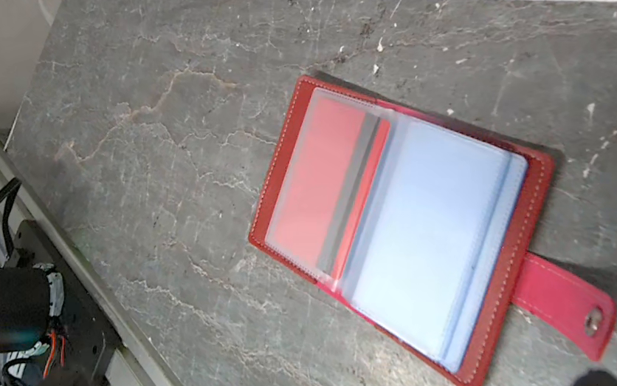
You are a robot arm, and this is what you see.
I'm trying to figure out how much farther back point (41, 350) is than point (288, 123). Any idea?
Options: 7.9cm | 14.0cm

14.0cm

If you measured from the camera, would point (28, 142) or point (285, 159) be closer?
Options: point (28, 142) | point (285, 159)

point (285, 159)

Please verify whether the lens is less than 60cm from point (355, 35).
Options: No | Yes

Yes

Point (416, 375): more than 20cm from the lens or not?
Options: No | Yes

Yes

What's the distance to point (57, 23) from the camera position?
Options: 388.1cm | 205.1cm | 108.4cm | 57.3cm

57.3cm

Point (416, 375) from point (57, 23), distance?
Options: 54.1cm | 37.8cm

54.1cm

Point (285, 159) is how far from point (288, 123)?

2.1cm

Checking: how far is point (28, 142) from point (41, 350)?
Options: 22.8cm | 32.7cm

22.8cm

